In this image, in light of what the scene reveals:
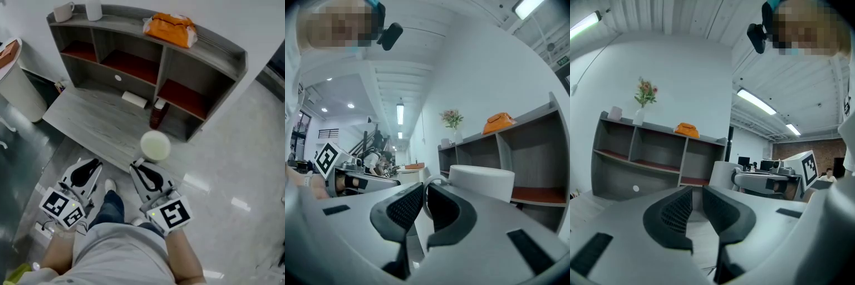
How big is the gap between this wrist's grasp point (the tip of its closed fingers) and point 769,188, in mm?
117

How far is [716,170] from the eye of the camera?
191mm

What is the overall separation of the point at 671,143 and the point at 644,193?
1.430ft

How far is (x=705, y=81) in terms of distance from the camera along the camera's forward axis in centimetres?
70.5

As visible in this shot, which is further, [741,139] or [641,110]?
[741,139]

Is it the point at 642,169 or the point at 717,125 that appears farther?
the point at 717,125

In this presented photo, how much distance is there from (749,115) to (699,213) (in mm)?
3129

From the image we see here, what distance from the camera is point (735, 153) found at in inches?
139.15

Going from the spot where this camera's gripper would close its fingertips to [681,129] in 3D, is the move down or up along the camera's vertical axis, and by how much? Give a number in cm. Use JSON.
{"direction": "up", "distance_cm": 13.4}

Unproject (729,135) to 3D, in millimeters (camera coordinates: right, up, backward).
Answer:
(758, 275, -3627)

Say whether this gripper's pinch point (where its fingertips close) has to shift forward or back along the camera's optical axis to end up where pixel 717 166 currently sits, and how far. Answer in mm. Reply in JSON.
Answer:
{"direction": "forward", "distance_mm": 80}

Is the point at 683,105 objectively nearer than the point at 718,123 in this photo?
Yes

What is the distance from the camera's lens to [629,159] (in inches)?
13.11

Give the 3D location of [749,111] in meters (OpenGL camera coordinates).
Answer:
(1.264, 1.066, -2.731)

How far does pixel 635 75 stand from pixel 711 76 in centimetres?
74.7

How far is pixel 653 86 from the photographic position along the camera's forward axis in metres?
0.38

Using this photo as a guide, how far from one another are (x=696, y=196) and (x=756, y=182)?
57.9 cm

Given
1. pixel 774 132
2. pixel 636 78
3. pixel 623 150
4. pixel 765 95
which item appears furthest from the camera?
pixel 774 132

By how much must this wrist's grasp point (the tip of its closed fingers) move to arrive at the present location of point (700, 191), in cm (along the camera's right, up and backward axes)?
(-7.4, -31.9, -46.6)

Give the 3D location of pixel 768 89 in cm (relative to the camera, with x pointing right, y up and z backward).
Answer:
(140.9, 128.4, -171.7)

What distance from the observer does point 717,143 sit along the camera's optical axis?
546 millimetres

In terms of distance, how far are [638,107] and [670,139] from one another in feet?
1.22

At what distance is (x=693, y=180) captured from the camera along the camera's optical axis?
52.5 cm

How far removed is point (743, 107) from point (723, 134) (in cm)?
234.7

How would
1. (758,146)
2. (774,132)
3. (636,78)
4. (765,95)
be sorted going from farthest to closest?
(758,146) → (774,132) → (765,95) → (636,78)

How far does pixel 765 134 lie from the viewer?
13.277 feet

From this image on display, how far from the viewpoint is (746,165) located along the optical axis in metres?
2.69
